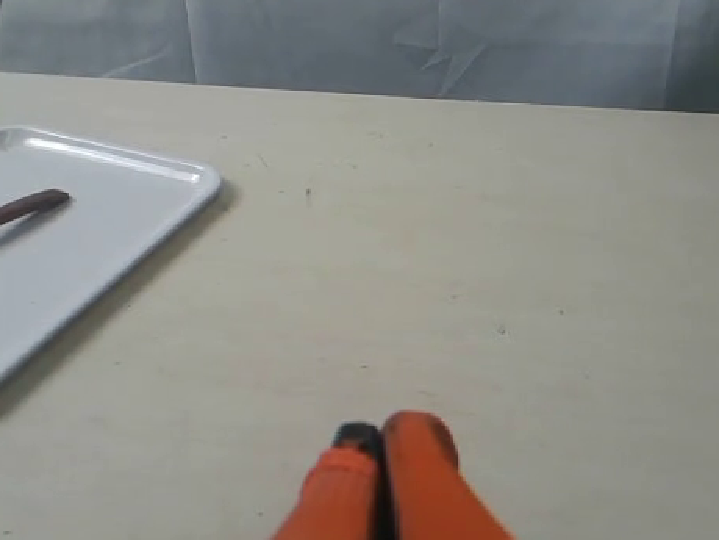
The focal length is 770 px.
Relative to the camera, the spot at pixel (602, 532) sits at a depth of 0.310 meters.
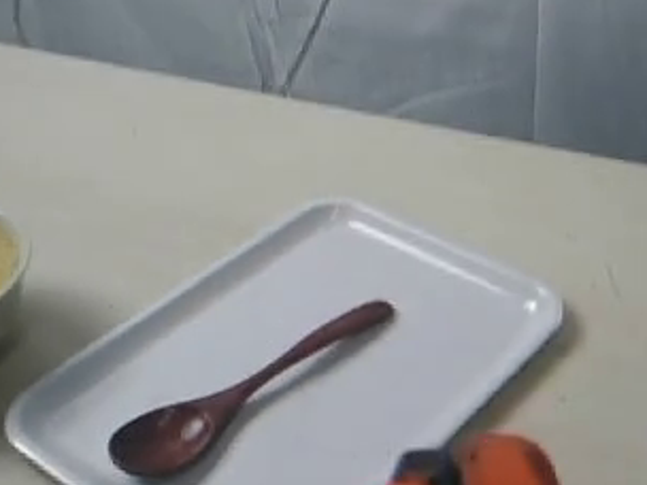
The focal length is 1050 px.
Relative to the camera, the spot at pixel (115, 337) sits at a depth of 0.589 meters.
